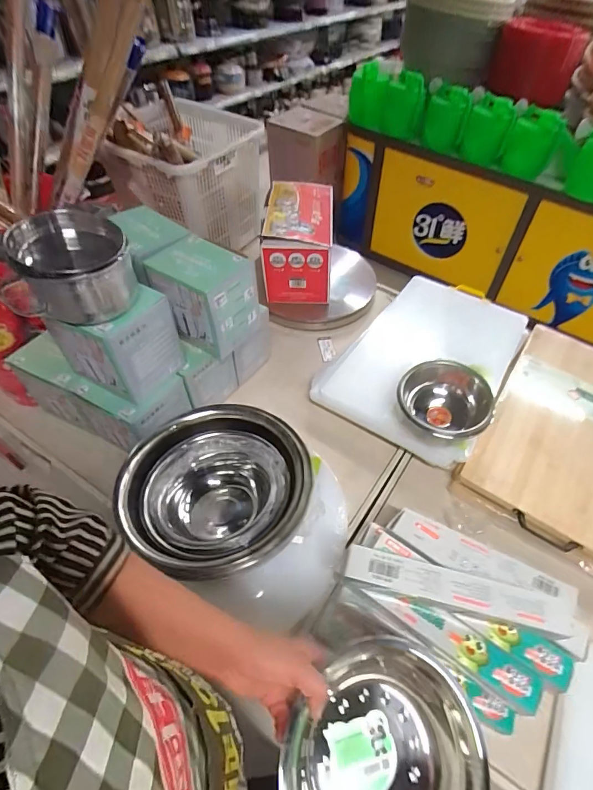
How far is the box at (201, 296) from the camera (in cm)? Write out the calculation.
Endpoints: (172, 244), (237, 348)
Physical size ≈ 24.5 cm
Size in pixels = sqrt((237 - 172)^2 + (348 - 244)^2) = 123 px
Focal length ≈ 400 px
Depth = focal length * physical size / size in pixels = 400 * 24.5 / 123 = 79.7 cm
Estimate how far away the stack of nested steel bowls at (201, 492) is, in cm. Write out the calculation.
Endpoints: (113, 492), (311, 492)
Physical size ≈ 33.2 cm
Size in pixels = 311 - 113 = 198 px
Depth = focal length * physical size / size in pixels = 400 * 33.2 / 198 = 67.1 cm
